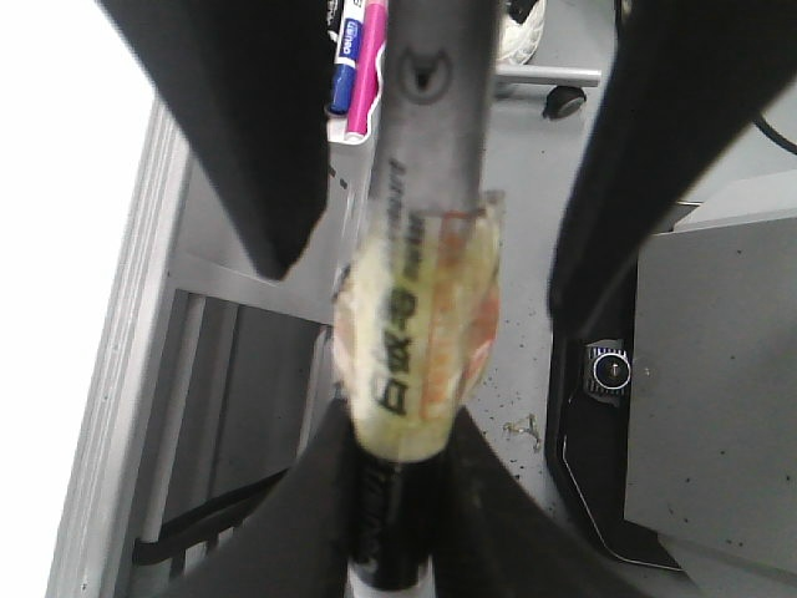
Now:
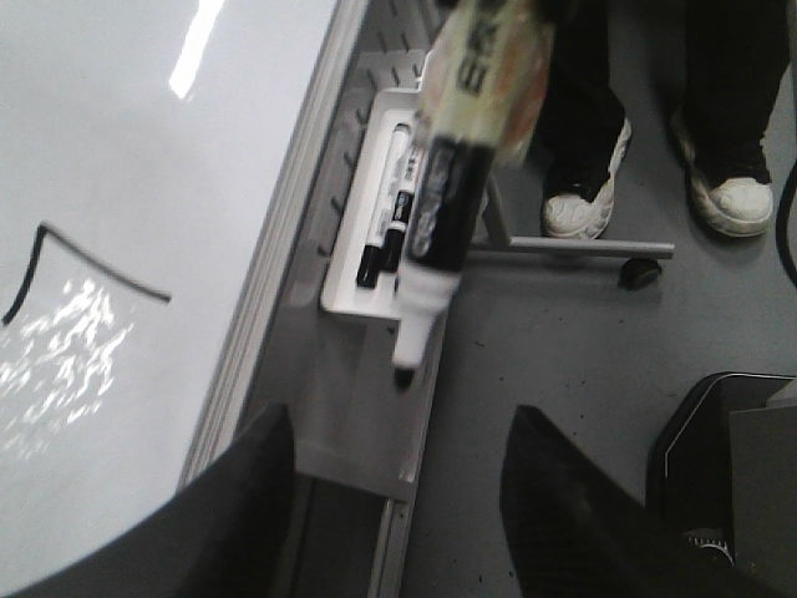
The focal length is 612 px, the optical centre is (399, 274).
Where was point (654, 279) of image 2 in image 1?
[577, 108]
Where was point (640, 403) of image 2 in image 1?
[555, 231]
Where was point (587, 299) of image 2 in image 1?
[511, 129]
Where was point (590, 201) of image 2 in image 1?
[521, 22]
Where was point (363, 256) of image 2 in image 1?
hidden
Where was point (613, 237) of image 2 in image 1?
[541, 62]
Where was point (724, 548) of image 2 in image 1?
[623, 356]
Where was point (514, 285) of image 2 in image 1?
hidden
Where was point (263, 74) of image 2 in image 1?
out of view
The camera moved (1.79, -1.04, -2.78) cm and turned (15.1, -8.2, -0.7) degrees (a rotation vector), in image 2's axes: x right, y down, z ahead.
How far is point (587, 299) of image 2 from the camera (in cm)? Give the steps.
Same point in image 1: (511, 129)
Lens distortion: small
Without the rotation = (511, 129) rotated by (-15.1, 8.2, 0.7) degrees = (602, 293)
Shift in x = 602 - 587 = 15 px
Pixels from centre = 602 - 399 = 203 px
Depth = (focal length × move right - pixels from centre × move ahead) / shift = (612 × 1.79 - 203 × (-2.78)) / 15 = (1095.48 - (-564.34)) / 15 = 1659.82 / 15 = 110.7 cm
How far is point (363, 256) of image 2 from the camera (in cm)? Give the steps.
Same point in image 1: hidden, so can't triangulate
Depth ≈ 47.2 cm
